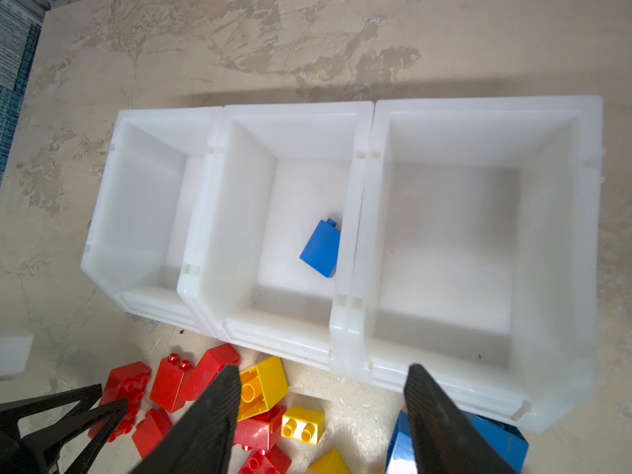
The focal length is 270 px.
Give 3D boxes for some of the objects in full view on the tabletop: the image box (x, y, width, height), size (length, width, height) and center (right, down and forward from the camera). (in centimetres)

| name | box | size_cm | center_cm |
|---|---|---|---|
| yellow toy brick | [281, 407, 43, 38] | [3.2, 1.7, 2.4] | [-0.9, 14.6, 23.4] |

